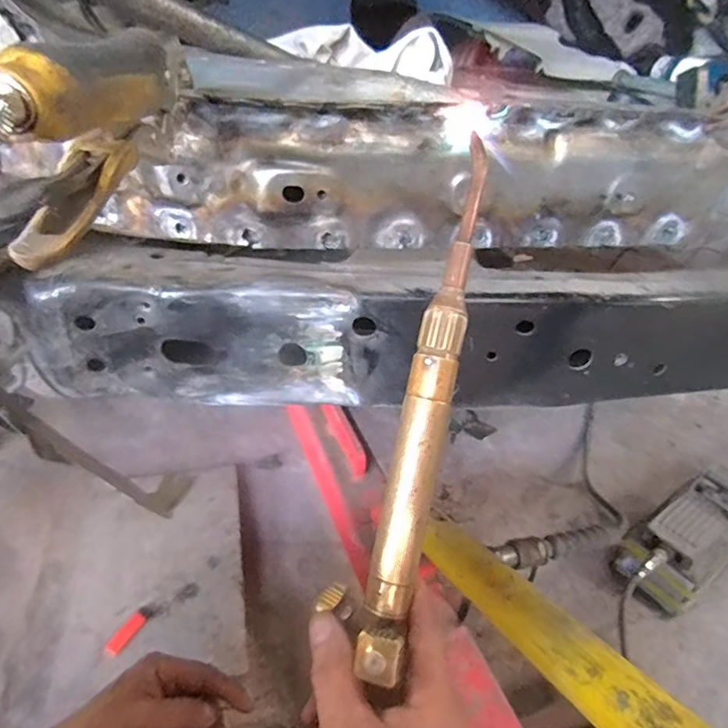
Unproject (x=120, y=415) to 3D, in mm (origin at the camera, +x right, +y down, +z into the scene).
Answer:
(-599, 126, 1279)

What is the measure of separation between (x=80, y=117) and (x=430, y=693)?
290 millimetres

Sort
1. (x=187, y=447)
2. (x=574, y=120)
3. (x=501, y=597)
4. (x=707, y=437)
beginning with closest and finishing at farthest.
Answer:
(x=574, y=120) → (x=501, y=597) → (x=187, y=447) → (x=707, y=437)

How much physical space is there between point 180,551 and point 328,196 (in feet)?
2.573

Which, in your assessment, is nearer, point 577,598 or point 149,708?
point 149,708

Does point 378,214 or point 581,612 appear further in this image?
point 581,612

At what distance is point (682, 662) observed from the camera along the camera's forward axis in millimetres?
869

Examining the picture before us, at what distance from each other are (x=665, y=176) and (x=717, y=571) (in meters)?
0.852

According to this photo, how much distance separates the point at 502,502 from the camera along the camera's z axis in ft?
3.725

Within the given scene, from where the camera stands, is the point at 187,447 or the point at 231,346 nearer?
the point at 231,346

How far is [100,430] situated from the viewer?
121.2 centimetres

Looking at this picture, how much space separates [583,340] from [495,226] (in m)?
0.113

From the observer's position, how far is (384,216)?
377 millimetres

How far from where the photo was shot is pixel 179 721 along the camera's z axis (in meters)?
0.391

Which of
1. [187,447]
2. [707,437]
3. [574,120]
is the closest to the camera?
[574,120]

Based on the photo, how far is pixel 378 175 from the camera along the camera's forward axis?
358mm

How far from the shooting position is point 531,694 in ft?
2.729

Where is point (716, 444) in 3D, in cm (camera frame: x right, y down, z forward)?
(90.3, 20.5, 133.1)

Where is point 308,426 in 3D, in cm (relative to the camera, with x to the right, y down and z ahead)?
(-11.1, 12.2, 102.6)

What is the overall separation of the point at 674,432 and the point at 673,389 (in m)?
0.961

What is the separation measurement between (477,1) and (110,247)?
1.338 meters

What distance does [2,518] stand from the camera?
1.003m

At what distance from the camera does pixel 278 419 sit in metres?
1.245
